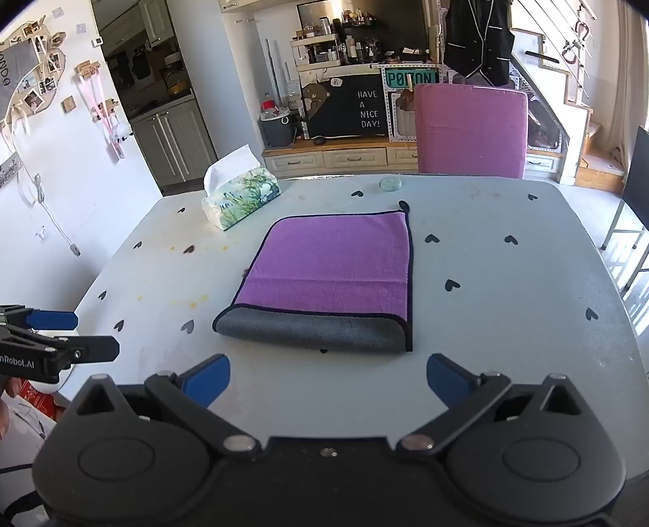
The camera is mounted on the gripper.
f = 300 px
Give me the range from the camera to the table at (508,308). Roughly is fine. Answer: The camera is 15 in from the table at (508,308).
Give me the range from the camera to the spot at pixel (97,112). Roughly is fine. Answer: The camera is 35 in from the spot at pixel (97,112).
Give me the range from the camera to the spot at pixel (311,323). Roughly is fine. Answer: The camera is 17 in from the spot at pixel (311,323).
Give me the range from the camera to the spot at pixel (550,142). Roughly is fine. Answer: The camera is 66 in from the spot at pixel (550,142).
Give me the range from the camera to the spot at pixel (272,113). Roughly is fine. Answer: The camera is 86 in from the spot at pixel (272,113).
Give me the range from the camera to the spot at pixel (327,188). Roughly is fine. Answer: The camera is 29 in from the spot at pixel (327,188).
